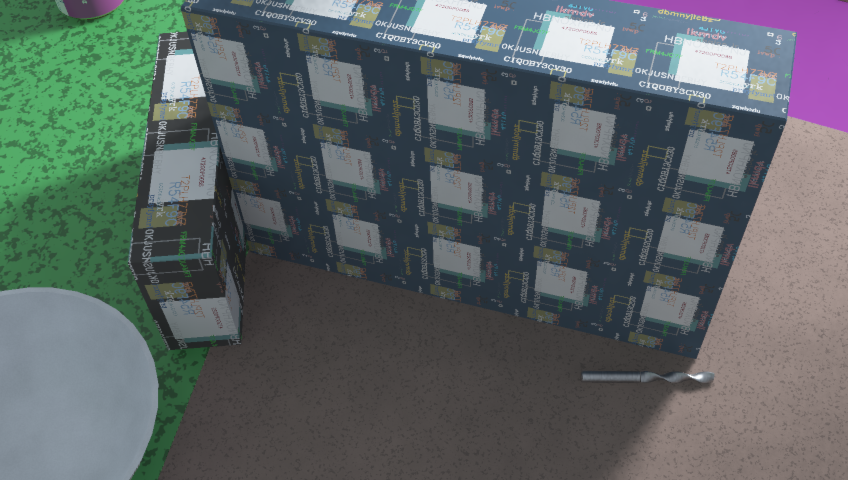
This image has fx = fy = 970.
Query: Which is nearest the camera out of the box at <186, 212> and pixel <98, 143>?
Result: box at <186, 212>
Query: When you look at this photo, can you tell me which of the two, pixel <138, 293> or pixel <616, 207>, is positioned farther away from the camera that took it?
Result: pixel <138, 293>
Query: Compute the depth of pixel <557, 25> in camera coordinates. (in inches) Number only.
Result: 16.9
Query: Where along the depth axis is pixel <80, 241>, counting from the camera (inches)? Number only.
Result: 23.8
